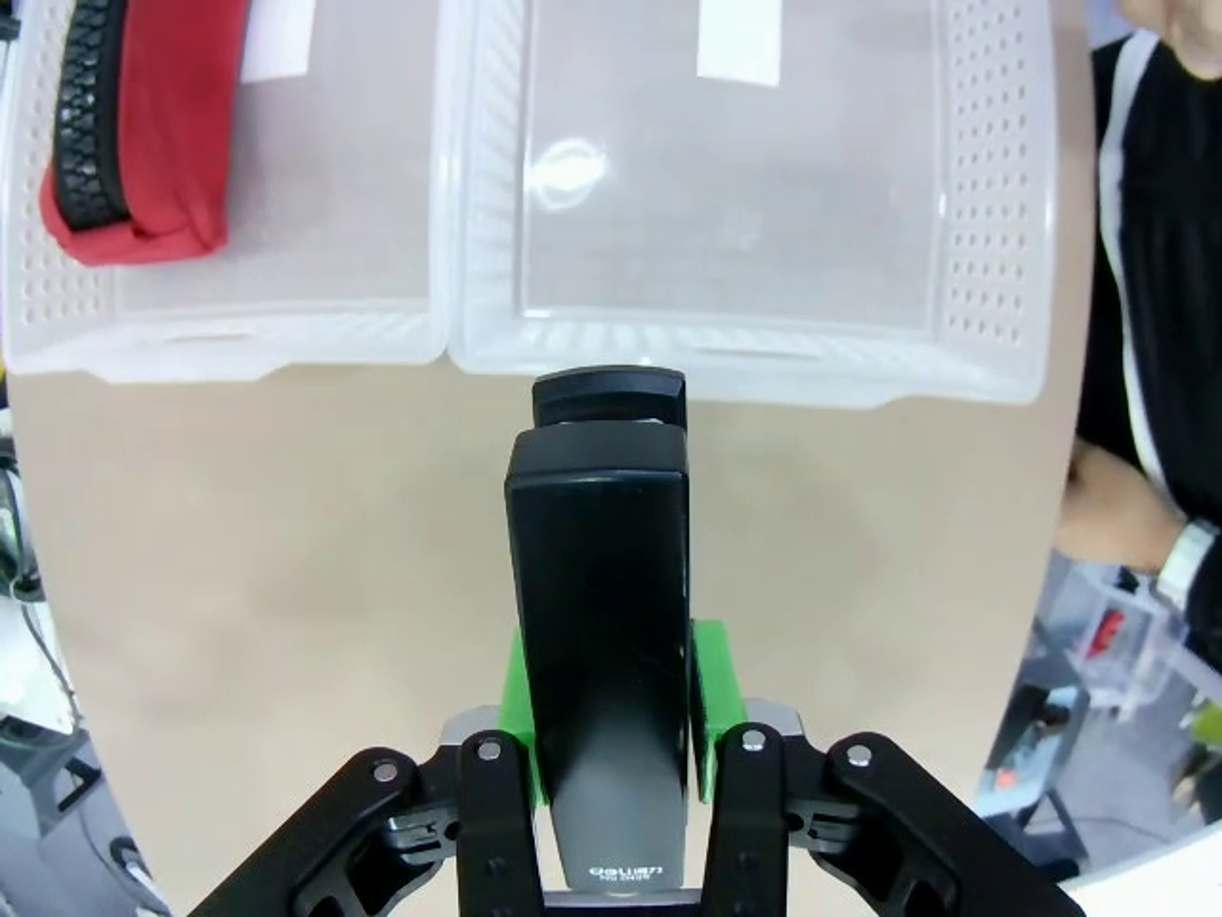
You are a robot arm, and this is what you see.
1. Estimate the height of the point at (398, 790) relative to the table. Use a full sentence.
Relative to the table, the height of the point at (398, 790) is 220 mm.
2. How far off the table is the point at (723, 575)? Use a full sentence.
Relative to the table, the height of the point at (723, 575) is 0 mm.
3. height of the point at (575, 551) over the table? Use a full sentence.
The point at (575, 551) is 207 mm above the table.
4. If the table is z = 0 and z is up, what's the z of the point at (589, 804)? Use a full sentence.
The point at (589, 804) is 202 mm above the table.
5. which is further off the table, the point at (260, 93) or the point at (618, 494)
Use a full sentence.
Of the point at (260, 93) and the point at (618, 494), the point at (618, 494) is higher.
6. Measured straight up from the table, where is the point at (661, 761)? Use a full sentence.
Measured up from the table, the point at (661, 761) is at 203 mm.
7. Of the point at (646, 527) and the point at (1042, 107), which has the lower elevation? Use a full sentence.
The one that's lower is the point at (1042, 107).
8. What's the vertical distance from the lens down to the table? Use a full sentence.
The camera is 297 mm above the table.
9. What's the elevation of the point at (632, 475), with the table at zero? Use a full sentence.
Measured up from the table, the point at (632, 475) is at 208 mm.
